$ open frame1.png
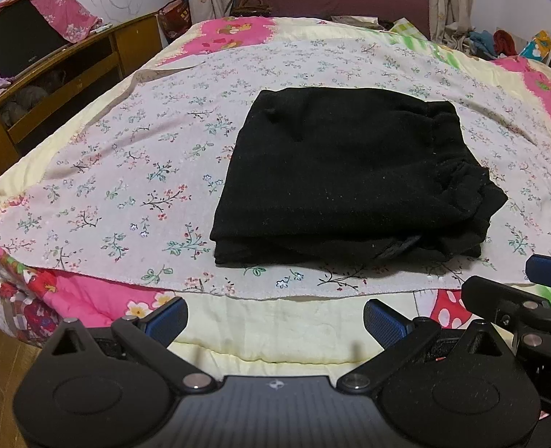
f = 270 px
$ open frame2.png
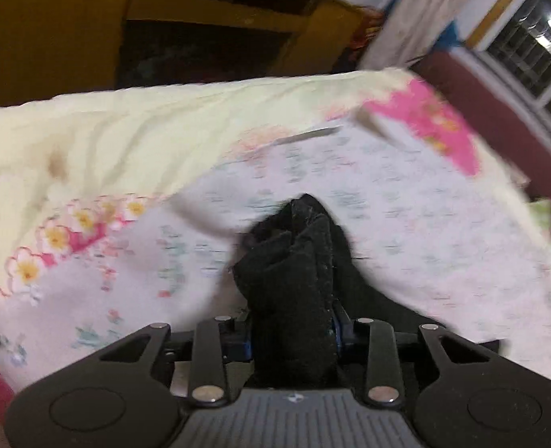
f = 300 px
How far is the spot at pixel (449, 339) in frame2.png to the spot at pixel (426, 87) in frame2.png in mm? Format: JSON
{"estimate_mm": 1009}
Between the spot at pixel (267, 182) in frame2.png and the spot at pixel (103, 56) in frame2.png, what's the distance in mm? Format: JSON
{"estimate_mm": 533}
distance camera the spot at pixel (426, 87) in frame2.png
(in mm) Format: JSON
{"estimate_mm": 832}
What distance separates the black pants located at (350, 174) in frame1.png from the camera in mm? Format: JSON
{"estimate_mm": 229}
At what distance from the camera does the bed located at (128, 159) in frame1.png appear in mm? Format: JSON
{"estimate_mm": 320}
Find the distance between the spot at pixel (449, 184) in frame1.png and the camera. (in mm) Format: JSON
{"estimate_mm": 203}
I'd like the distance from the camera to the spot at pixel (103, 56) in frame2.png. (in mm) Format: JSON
{"estimate_mm": 488}
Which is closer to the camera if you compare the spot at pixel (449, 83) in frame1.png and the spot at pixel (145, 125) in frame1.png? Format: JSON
{"estimate": "spot at pixel (145, 125) in frame1.png"}
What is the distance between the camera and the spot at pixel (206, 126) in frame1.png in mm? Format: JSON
{"estimate_mm": 348}
